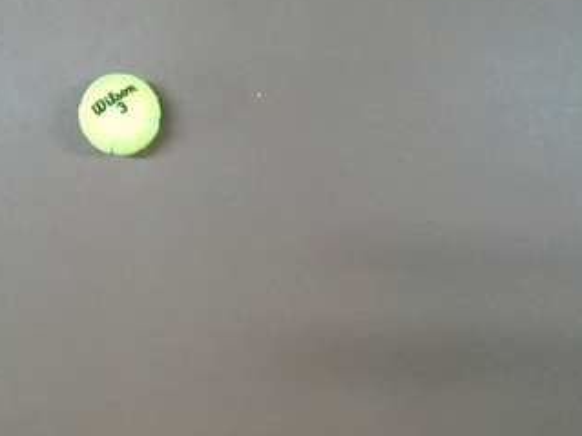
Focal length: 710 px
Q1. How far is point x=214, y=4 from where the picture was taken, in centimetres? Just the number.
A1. 63.3

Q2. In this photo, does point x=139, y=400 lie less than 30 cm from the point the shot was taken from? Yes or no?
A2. No

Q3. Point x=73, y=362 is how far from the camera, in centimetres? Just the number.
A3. 64.8

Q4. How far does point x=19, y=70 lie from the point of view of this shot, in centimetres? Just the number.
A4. 61.9

